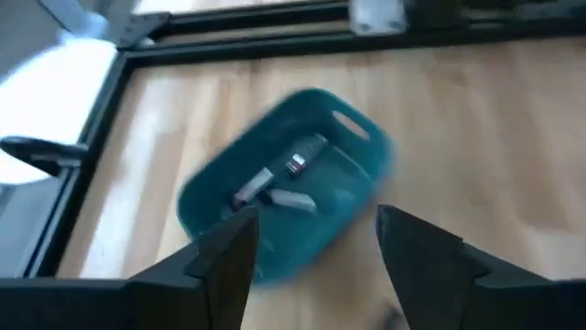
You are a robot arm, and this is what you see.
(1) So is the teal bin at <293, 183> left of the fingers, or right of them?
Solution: left
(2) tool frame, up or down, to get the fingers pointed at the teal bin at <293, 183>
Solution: down
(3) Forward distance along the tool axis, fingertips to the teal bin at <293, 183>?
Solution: 14.9 centimeters
